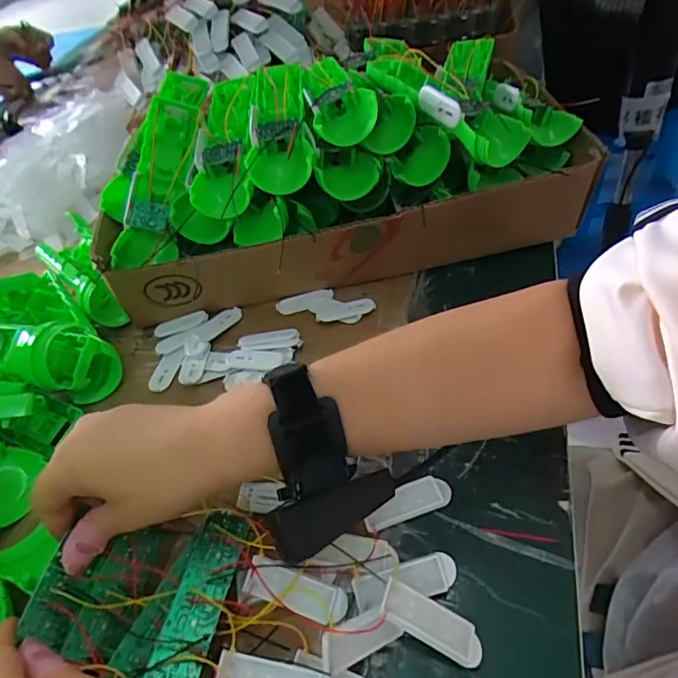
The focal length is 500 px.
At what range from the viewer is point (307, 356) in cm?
40.2

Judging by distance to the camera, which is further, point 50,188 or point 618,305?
point 50,188

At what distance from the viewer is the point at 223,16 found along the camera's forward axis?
0.59 metres

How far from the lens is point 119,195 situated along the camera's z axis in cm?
45.0

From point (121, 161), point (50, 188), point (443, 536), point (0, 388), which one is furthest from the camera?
point (50, 188)

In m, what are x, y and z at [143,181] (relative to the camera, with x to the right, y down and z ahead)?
(-0.168, -0.135, 0.426)

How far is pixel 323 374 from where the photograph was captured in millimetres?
262

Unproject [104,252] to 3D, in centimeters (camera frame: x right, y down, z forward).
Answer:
(-19.1, -7.1, 40.6)

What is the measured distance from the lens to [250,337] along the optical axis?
41.4 cm

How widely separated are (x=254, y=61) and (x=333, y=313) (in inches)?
13.17

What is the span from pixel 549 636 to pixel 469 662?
0.153 ft

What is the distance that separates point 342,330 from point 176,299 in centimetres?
14.7

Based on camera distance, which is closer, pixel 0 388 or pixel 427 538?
pixel 427 538

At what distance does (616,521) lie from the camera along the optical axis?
1.428ft

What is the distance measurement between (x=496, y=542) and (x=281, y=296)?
0.27 meters

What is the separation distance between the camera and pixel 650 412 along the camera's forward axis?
0.746ft

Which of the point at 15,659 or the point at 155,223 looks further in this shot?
the point at 155,223

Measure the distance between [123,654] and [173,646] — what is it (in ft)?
0.09

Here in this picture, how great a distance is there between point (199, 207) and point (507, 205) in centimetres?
24.7

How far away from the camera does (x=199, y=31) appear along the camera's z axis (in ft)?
1.95

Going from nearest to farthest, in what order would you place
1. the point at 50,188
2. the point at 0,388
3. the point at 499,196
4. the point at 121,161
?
the point at 0,388
the point at 499,196
the point at 121,161
the point at 50,188

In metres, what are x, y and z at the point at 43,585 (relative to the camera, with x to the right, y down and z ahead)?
(-0.158, 0.132, 0.265)

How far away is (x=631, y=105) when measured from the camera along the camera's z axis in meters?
0.75
